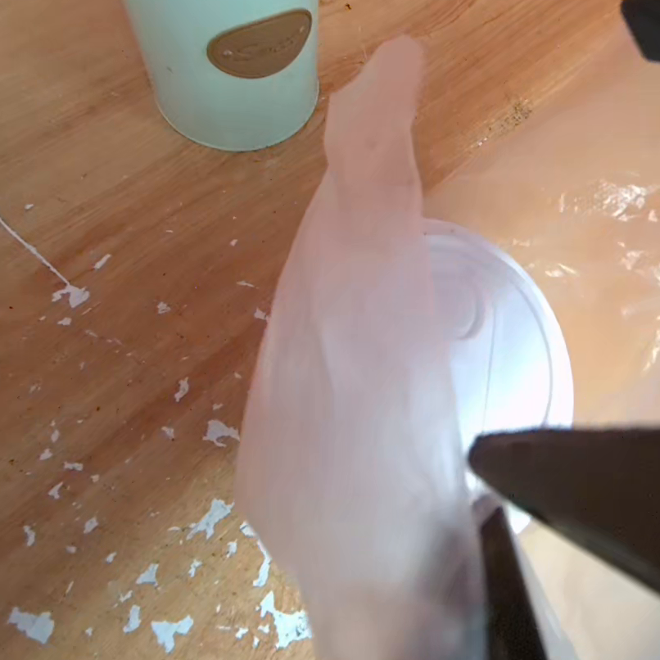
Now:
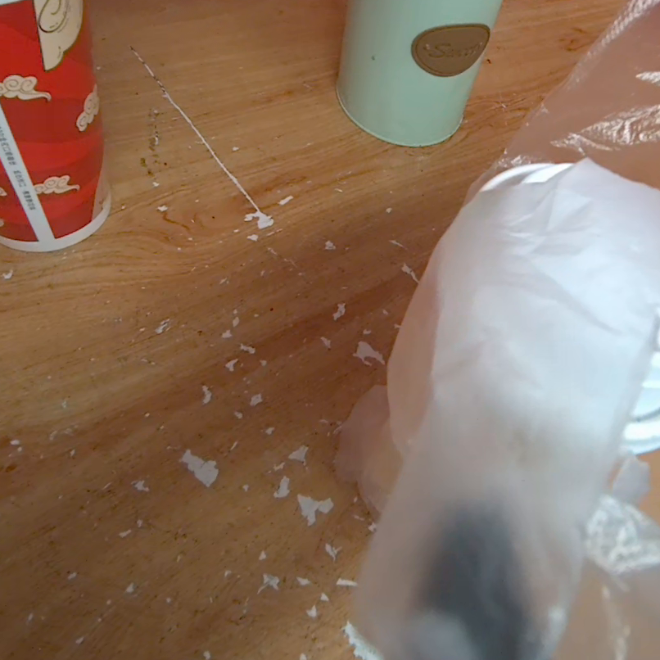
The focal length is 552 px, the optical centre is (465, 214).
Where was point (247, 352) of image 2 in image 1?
[74, 470]
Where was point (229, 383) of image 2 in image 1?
[56, 514]
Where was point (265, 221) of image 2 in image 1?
[79, 296]
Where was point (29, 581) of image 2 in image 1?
out of view
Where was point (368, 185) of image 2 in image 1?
[205, 215]
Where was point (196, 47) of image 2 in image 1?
out of view
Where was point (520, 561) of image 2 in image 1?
moved
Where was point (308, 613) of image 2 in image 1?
out of view
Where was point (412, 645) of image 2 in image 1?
on the gripper
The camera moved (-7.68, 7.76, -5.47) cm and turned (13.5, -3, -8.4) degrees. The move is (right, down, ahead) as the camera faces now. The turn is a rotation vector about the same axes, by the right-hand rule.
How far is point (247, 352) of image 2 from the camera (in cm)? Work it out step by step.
In image 1: (74, 470)
Lens distortion: small, but non-square pixels can throw off triangulation
Depth by eye ≈ 29.9 cm
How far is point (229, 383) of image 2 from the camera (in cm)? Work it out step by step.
In image 1: (56, 514)
Lens distortion: small, but non-square pixels can throw off triangulation
Depth by eye ≈ 28.7 cm
